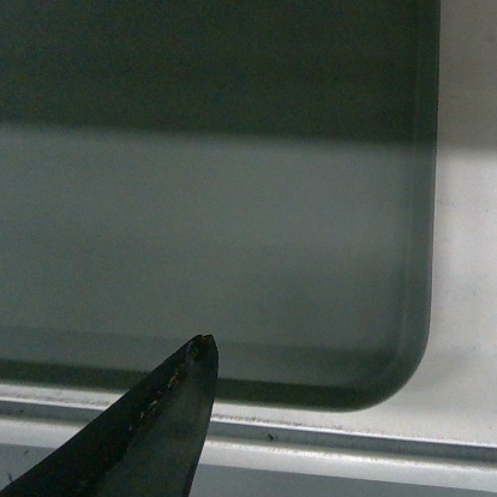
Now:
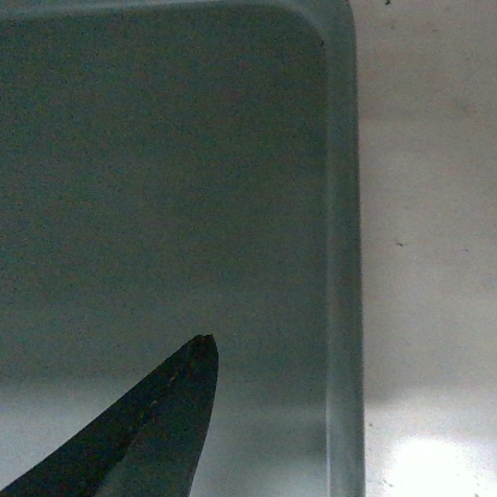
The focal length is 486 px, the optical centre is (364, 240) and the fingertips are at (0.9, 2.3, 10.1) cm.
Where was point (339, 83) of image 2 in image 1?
[427, 28]
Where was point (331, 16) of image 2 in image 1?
out of view
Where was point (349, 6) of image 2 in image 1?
out of view
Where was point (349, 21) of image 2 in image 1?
out of view
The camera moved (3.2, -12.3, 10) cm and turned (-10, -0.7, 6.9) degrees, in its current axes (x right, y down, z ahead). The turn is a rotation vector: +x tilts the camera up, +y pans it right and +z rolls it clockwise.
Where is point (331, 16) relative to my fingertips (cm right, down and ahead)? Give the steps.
Same point in image 1: out of view, so can't triangulate
Depth ≈ 13.5 cm
Right of the camera = (x − centre x) × depth / focal length = (331 − 364) × 13.5 / 486 = -0.9 cm
Down from the camera = (y − centre y) × depth / focal length = (16 − 240) × 13.5 / 486 = -6.2 cm
From the fingertips = (right, down, depth) − fingertips = (-0.9, -6.2, 13.5) − (0.9, 2.3, 10.1) = (-1.8, -8.5, 3.4) cm
Between the fingers? no
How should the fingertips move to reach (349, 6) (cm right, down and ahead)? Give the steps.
Same point in image 1: out of view, so can't triangulate
Depth ≈ 13.2 cm
Right of the camera = (x − centre x) × depth / focal length = (349 − 364) × 13.2 / 486 = -0.4 cm
Down from the camera = (y − centre y) × depth / focal length = (6 − 240) × 13.2 / 486 = -6.4 cm
From the fingertips = (right, down, depth) − fingertips = (-0.4, -6.4, 13.2) − (0.9, 2.3, 10.1) = (-1.3, -8.7, 3.1) cm
Between the fingers? no
